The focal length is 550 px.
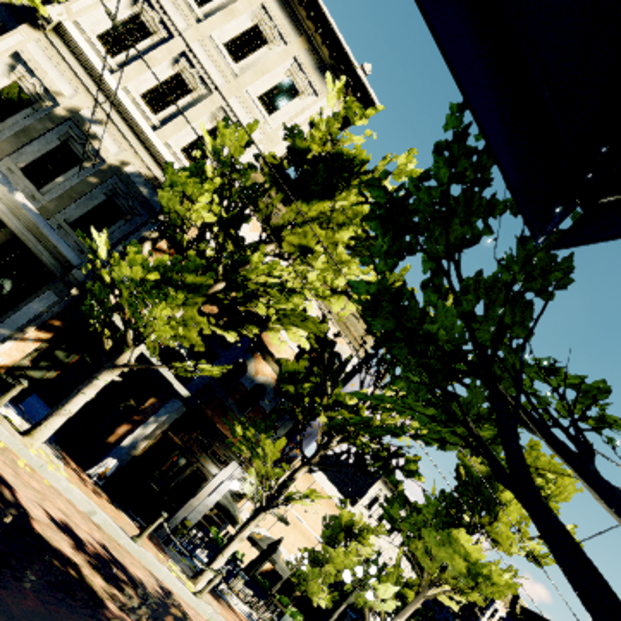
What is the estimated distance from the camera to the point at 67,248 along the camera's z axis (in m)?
15.4

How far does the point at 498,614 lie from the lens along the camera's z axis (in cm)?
3393

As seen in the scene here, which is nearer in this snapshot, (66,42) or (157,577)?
(157,577)

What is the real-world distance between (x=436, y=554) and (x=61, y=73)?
1646 centimetres

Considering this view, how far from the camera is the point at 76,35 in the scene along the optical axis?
15.9 meters

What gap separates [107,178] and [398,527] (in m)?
12.7

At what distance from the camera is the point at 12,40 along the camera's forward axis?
1552 centimetres

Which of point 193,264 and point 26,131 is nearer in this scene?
point 193,264

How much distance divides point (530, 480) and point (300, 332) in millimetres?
12445

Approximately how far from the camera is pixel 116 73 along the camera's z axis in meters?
16.4

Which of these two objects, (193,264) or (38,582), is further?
(193,264)

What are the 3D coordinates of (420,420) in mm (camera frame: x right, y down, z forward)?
(742, 745, 3536)

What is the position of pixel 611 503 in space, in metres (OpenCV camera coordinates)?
(1.37, 0.87, 2.26)

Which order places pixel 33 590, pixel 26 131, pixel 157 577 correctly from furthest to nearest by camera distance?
pixel 26 131, pixel 157 577, pixel 33 590

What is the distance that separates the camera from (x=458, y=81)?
1.84 m

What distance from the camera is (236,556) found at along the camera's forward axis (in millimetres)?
25199

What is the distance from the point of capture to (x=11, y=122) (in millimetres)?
15459

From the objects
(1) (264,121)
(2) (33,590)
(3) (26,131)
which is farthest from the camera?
(1) (264,121)

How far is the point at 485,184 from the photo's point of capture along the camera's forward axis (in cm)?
285

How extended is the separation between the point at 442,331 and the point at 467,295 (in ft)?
0.70

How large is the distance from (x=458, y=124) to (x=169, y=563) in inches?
515

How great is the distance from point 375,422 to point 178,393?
219 inches

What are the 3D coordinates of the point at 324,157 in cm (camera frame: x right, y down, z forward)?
(40, -324, 1296)
